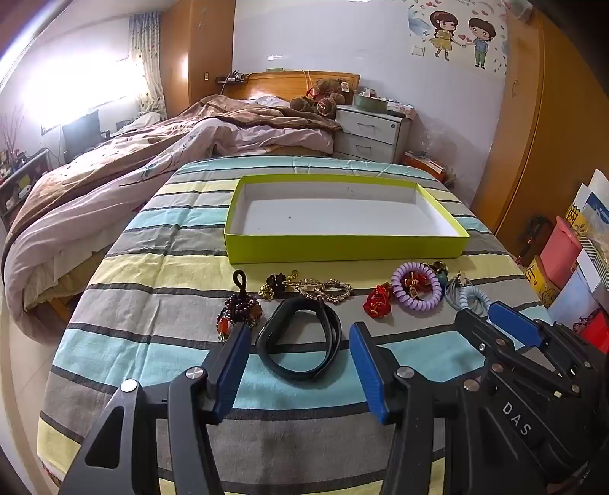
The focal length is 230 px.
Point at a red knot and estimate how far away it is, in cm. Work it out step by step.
Pixel: (377, 301)
Opposite edges: (376, 318), (379, 284)
Span in pixels = √((379 − 376)² + (318 − 284)²) = 34 px
Physical span ≈ 2.9 cm
Depth = focal length × physical span / span in pixels = 230 × 2.9 / 34 = 19.6 cm
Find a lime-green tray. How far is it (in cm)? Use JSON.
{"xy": [343, 249], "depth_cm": 22.0}
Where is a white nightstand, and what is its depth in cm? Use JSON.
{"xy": [369, 133], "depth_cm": 114.1}
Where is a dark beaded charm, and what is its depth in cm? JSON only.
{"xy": [240, 305], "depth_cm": 16.5}
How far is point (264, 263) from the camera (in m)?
0.223
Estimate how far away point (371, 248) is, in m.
0.221
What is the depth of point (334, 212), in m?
0.297
